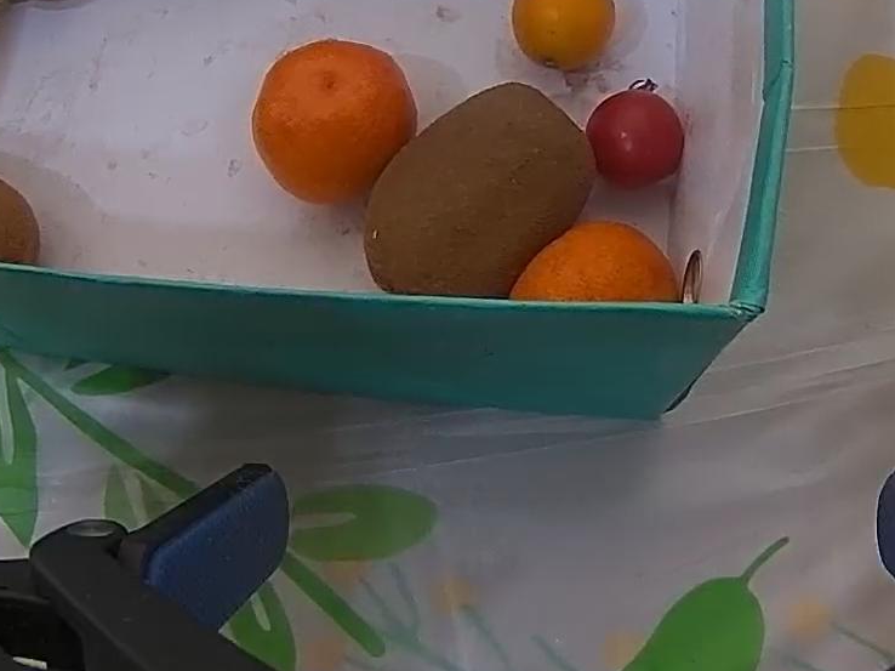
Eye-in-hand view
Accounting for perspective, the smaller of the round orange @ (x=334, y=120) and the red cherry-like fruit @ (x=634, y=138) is the red cherry-like fruit.
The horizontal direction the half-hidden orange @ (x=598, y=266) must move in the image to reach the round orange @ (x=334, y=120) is left.
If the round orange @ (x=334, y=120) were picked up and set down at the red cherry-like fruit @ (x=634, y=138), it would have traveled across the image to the right.
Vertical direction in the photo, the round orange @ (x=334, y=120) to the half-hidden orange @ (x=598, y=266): down.
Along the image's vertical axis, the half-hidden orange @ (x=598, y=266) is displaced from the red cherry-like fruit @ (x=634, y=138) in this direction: down.
